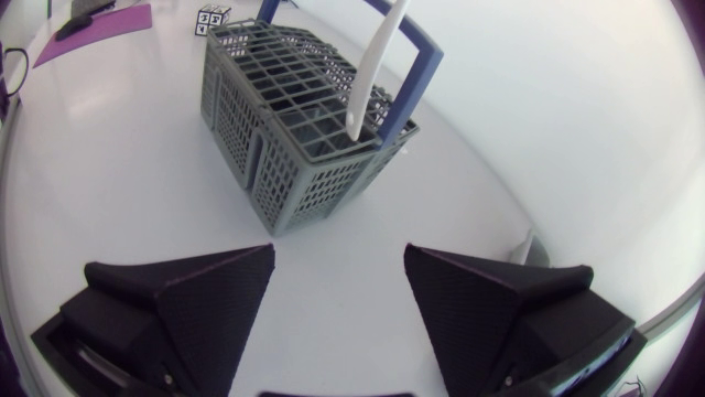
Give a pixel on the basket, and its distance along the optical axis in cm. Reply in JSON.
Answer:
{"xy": [293, 121], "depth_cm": 17.6}

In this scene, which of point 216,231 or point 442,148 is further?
point 442,148

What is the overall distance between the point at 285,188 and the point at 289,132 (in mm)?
47

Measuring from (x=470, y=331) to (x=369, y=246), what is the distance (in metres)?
0.23

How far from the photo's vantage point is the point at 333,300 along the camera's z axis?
0.23 meters

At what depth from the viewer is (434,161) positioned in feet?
1.51

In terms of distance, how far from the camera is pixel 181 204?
8.46 inches

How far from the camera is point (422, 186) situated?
0.39m

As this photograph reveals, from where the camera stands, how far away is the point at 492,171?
0.58m

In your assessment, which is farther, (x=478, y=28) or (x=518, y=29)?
(x=478, y=28)

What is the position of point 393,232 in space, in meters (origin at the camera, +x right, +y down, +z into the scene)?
(0.065, 0.059, 0.311)

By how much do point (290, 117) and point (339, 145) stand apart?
41 millimetres

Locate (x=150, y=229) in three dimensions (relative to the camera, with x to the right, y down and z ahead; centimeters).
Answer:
(-18.3, 4.2, 18.5)

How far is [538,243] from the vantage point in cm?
37.4

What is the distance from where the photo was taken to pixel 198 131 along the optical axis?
0.28m

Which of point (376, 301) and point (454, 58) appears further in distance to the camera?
point (454, 58)

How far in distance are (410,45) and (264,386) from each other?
757 mm

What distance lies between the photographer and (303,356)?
181 millimetres
